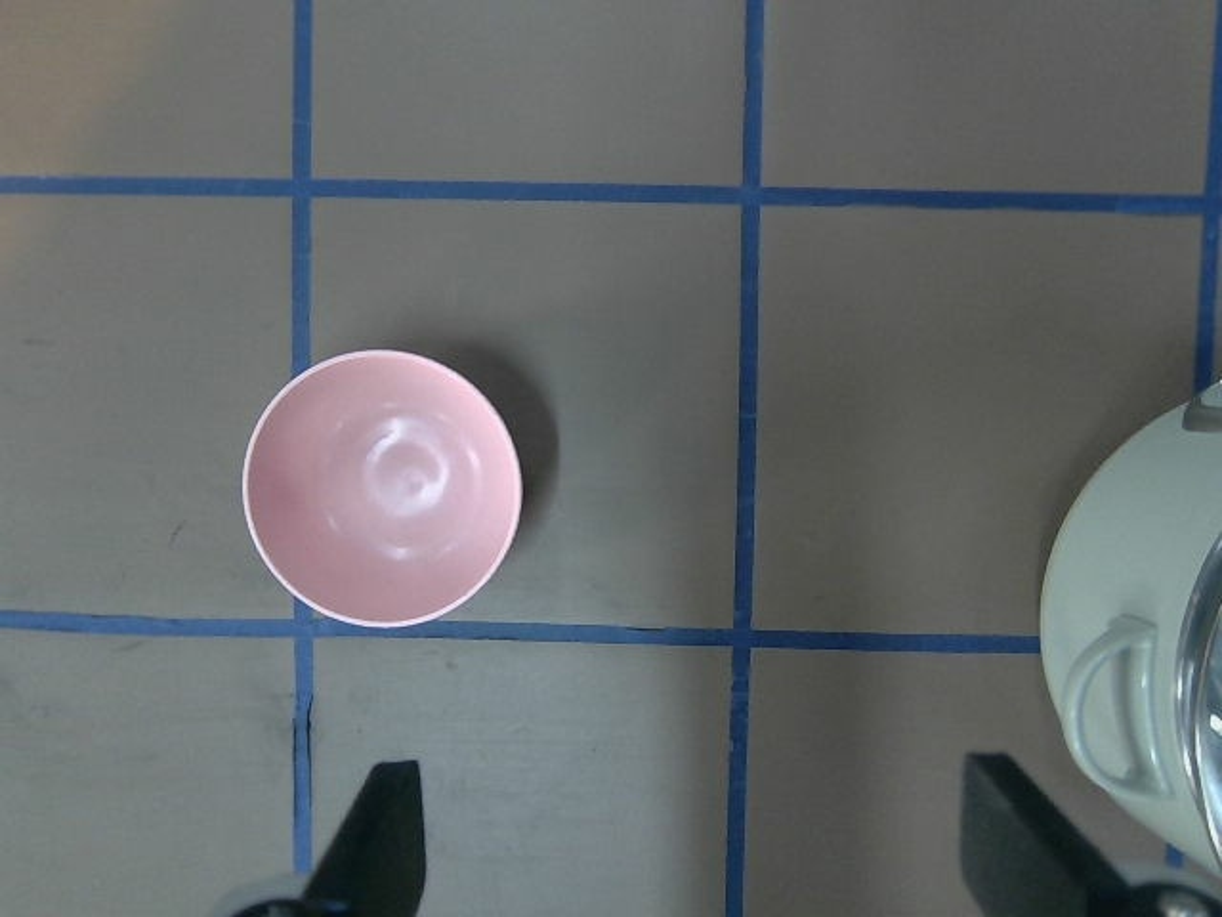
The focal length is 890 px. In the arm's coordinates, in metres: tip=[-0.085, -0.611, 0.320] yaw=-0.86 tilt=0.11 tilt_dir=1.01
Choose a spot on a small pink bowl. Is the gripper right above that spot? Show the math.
Small pink bowl: pixel (379, 476)
Going straight down, the gripper lands at: (663, 560)
Gap right in the image ≈ -0.150 m
Gap up in the image ≈ 0.049 m
Image right, in the arm's axes = (cos(yaw), sin(yaw)) = (cos(-0.86), sin(-0.86)) = (0.652, -0.758)
Image up, in the arm's axes = (-sin(yaw), cos(yaw)) = (0.758, 0.652)
Move = gap right · image right + gap up · image up = -0.150 · (0.652, -0.758) + 0.049 · (0.758, 0.652) = (-0.061, 0.146) m
New position = tip + move = (-0.085, -0.611) + (-0.061, 0.146) = (-0.146, -0.465) m
Length of the move = √((-0.061)² + 0.146²) = 0.158 m
Lined up (within 0.02 m)? 0.158 ≥ 0.02, so no
